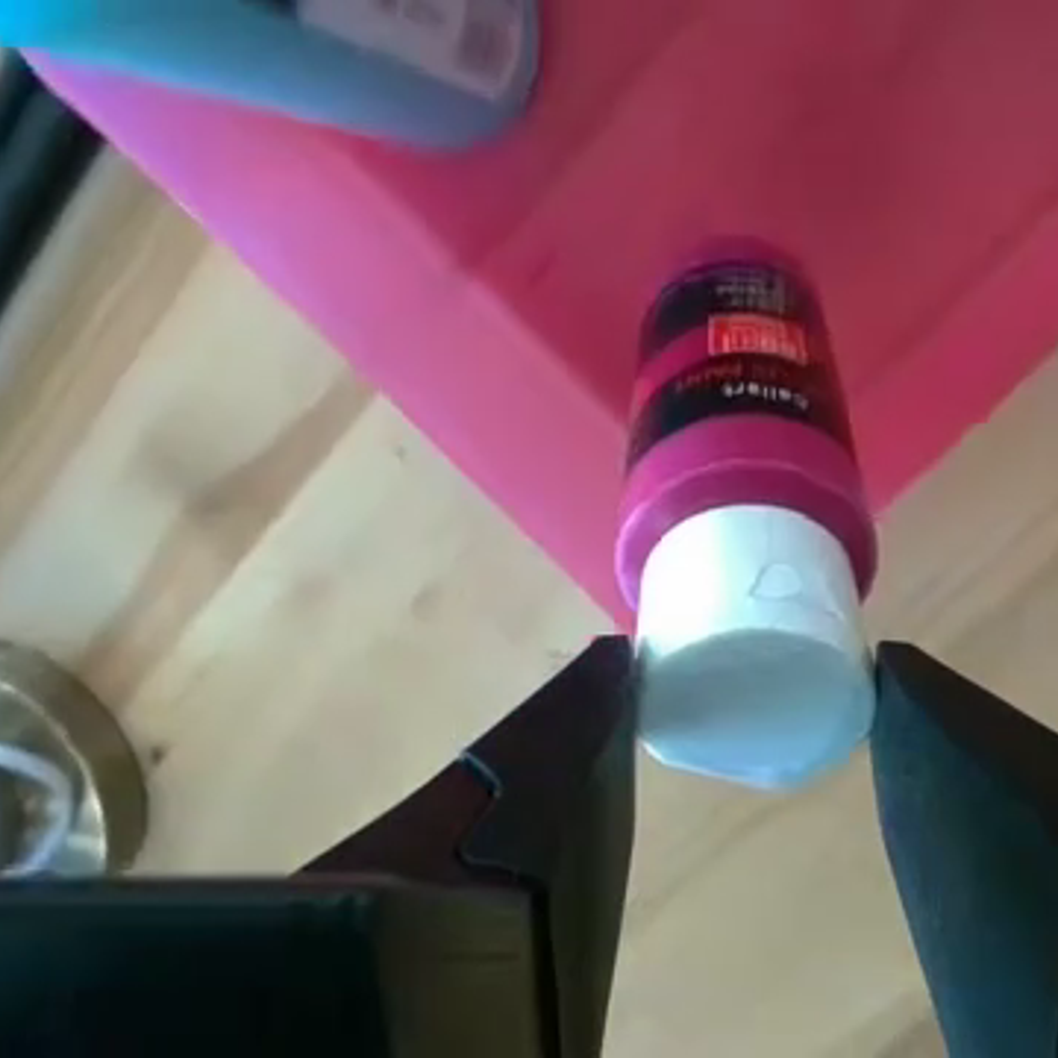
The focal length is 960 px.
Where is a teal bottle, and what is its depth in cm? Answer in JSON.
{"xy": [409, 72], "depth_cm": 16.0}
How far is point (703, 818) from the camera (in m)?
0.267
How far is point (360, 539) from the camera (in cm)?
26.3
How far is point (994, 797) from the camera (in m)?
0.073
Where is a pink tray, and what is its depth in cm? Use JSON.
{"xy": [971, 148], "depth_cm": 20.9}
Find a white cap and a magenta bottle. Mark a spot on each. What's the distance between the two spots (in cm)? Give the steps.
White cap: pixel (756, 695), depth: about 10.0 cm
Magenta bottle: pixel (750, 533), depth: about 10.7 cm
Offset across the image: about 1.7 cm
Depth offset = 10.7 - 10.0 = 0.7 cm
Straight-line distance = sqrt(offset across the image^2 + depth offset^2) = sqrt(1.7^2 + 0.7^2) = 1.8 cm
